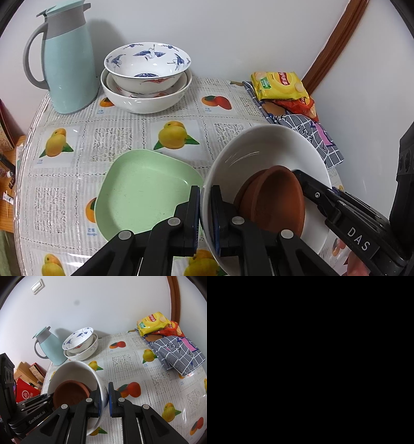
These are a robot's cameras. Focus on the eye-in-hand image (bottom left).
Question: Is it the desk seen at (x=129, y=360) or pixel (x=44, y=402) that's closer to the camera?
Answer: Pixel (x=44, y=402).

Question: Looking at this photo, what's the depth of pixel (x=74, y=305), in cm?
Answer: 31.8 centimeters.

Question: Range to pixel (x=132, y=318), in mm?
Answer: 401 millimeters.

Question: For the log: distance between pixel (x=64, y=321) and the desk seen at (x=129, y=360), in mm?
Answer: 416 millimeters.

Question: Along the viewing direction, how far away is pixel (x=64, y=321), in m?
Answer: 0.380 meters.

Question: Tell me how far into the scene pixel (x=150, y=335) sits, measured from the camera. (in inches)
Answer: 13.8 inches.

